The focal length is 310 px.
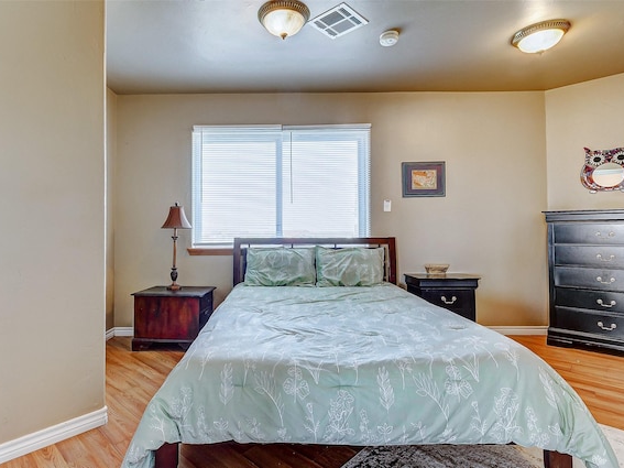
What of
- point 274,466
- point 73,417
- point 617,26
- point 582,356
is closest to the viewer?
point 274,466

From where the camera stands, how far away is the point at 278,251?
298 cm

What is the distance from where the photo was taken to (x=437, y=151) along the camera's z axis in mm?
3363

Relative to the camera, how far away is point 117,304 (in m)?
3.37

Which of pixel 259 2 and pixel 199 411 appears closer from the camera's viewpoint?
pixel 199 411

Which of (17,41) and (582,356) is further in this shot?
(582,356)

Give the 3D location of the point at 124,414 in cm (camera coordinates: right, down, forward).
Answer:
(-112, 108, 189)

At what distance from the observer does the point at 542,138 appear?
131 inches

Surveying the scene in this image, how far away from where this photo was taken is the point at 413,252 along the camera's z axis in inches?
132

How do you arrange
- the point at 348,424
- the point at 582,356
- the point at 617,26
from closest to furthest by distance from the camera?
the point at 348,424
the point at 617,26
the point at 582,356

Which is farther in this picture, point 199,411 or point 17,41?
point 17,41

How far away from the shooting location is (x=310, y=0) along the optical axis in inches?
78.4

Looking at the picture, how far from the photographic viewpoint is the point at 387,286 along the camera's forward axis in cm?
274

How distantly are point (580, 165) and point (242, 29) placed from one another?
3.46 meters

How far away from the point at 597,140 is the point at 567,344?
2.04 meters

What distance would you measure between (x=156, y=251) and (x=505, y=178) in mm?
3839

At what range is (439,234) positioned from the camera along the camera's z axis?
3354 millimetres

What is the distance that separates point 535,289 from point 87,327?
397 cm

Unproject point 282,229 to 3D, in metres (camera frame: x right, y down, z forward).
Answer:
(-0.32, -0.05, 3.36)

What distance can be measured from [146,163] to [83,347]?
2.18 metres

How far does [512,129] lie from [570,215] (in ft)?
3.65

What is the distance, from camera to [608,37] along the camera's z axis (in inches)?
92.9

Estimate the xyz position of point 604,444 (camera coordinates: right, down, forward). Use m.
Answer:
(1.05, 0.75, 1.09)
